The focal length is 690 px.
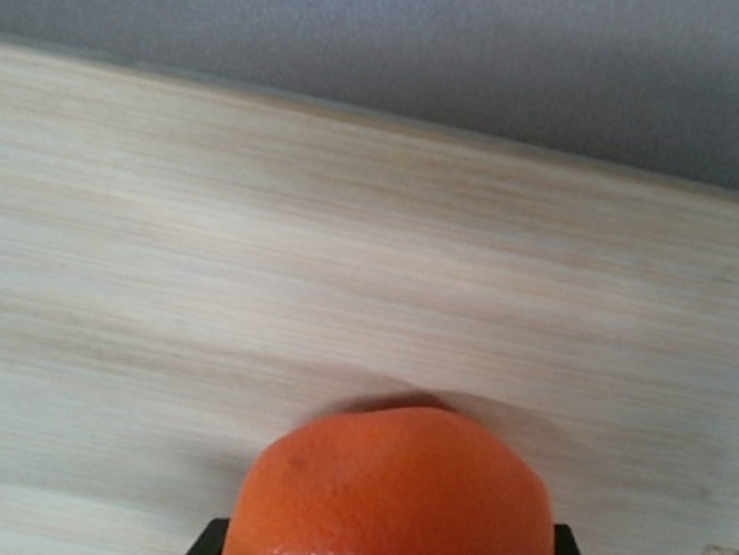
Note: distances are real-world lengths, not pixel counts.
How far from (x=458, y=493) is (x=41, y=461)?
0.114 m

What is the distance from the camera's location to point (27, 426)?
176 millimetres

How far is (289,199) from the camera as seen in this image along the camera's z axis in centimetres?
14.7

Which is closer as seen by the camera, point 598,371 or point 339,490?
point 339,490

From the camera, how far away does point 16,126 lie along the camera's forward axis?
0.489 ft

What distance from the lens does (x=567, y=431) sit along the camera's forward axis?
15.7cm

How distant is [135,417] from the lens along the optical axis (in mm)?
171

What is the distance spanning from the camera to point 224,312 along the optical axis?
0.158 metres

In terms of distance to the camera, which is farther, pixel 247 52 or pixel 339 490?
pixel 247 52

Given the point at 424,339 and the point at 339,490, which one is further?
the point at 424,339

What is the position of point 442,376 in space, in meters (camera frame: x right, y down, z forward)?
(0.017, 0.023, 0.156)

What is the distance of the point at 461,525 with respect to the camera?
0.119m

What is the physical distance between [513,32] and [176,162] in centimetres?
7.4

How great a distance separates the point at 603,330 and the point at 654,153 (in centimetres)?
4.0

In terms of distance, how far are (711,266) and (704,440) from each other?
0.044 metres

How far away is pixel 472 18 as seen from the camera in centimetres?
14.1

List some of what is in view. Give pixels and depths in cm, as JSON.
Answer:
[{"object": "orange", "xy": [383, 504], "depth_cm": 12.1}, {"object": "board", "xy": [392, 238], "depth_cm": 14.7}]

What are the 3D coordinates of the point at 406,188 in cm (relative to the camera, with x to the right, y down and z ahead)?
(0.8, -1.8, 14.3)
